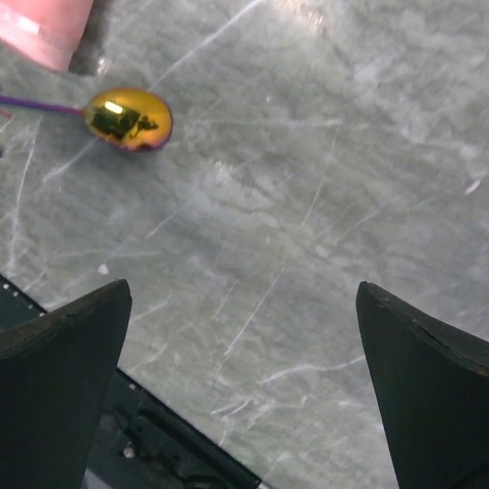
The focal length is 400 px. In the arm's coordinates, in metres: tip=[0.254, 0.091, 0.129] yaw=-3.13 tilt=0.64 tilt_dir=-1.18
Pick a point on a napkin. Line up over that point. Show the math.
Napkin: at (30, 25)
Where the gripper would land: (299, 220)
Offset right in the image ≈ -0.161 m
Offset up in the image ≈ 0.119 m
Image right, in the arm's axes = (cos(yaw), sin(yaw)) = (cos(-3.13), sin(-3.13)) = (-1.000, -0.012)
Image up, in the arm's axes = (-sin(yaw), cos(yaw)) = (0.012, -1.000)
Move = offset right × image right + offset up × image up = -0.161 × (-1.000, -0.012) + 0.119 × (0.012, -1.000) = (0.162, -0.117) m
New position = tip + move = (0.254, 0.091) + (0.162, -0.117) = (0.416, -0.026) m
Distance to move = √(0.162² + (-0.117)²) = 0.200 m
Already lined up (within 0.02 m)? 0.200 ≥ 0.02, so no
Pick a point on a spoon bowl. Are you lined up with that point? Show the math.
Spoon bowl: at (127, 118)
Where the gripper would land: (299, 220)
Offset right in the image ≈ -0.108 m
Offset up in the image ≈ 0.064 m
Image right, in the arm's axes = (cos(yaw), sin(yaw)) = (cos(-3.13), sin(-3.13)) = (-1.000, -0.012)
Image up, in the arm's axes = (-sin(yaw), cos(yaw)) = (0.012, -1.000)
Move = offset right × image right + offset up × image up = -0.108 × (-1.000, -0.012) + 0.064 × (0.012, -1.000) = (0.109, -0.063) m
New position = tip + move = (0.254, 0.091) + (0.109, -0.063) = (0.363, 0.028) m
Distance to move = √(0.109² + (-0.063)²) = 0.126 m
Lined up (within 0.02 m)? 0.126 ≥ 0.02, so no
